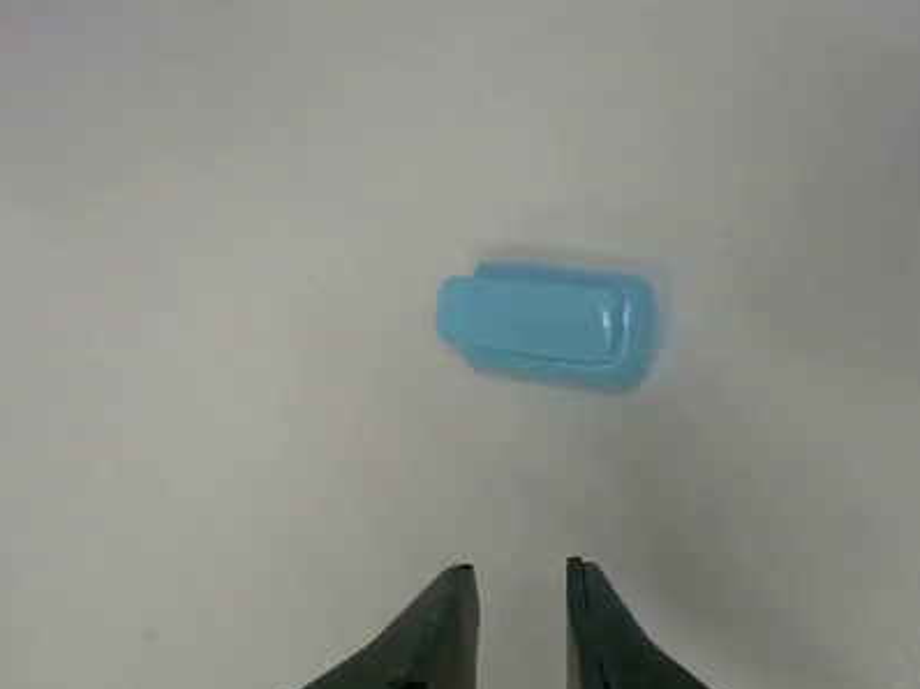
- Give the lateral move that would center the gripper on the small blue cap at (544, 322). (in centimetres)
= 0.4 to the right
